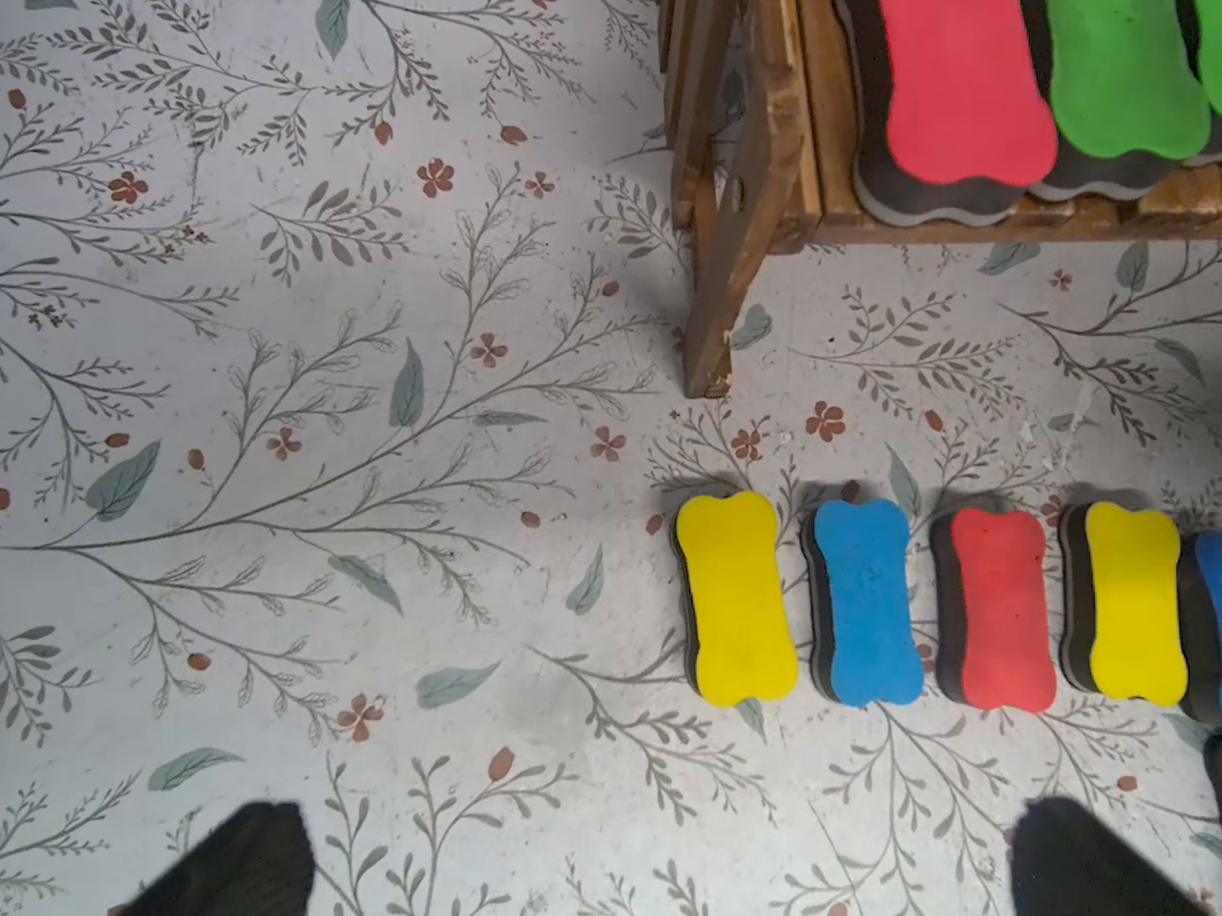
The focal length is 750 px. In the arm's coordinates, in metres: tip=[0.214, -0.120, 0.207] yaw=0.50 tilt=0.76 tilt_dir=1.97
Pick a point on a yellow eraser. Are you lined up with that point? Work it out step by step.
Yellow eraser: pixel (727, 532)
Going straight down, the gripper lands at: (600, 715)
Error right in the picture ≈ 0.047 m
Error up in the picture ≈ 0.061 m
Picture right, in the arm's axes = (cos(yaw), sin(yaw)) = (cos(0.50), sin(0.50)) = (0.878, 0.479)
Picture up, in the arm's axes = (-sin(yaw), cos(yaw)) = (-0.479, 0.878)
Move = error right × picture right + error up × picture up = 0.047 × (0.878, 0.479) + 0.061 × (-0.479, 0.878) = (0.012, 0.076) m
Goal = tip + move = (0.214, -0.120) + (0.012, 0.076) = (0.226, -0.044) m
Length of the move = √(0.012² + 0.076²) = 0.077 m
Lined up (within 0.02 m)? 0.077 ≥ 0.02, so no
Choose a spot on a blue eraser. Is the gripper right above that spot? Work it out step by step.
Blue eraser: pixel (868, 667)
Going straight down, the gripper lands at: (600, 715)
Error right in the picture ≈ 0.099 m
Error up in the picture ≈ 0.016 m
Picture right, in the arm's axes = (cos(yaw), sin(yaw)) = (cos(0.50), sin(0.50)) = (0.878, 0.479)
Picture up, in the arm's axes = (-sin(yaw), cos(yaw)) = (-0.479, 0.878)
Move = error right × picture right + error up × picture up = 0.099 × (0.878, 0.479) + 0.016 × (-0.479, 0.878) = (0.079, 0.061) m
Goal = tip + move = (0.214, -0.120) + (0.079, 0.061) = (0.293, -0.059) m
Length of the move = √(0.079² + 0.061²) = 0.100 m
Lined up (within 0.02 m)? 0.100 ≥ 0.02, so no
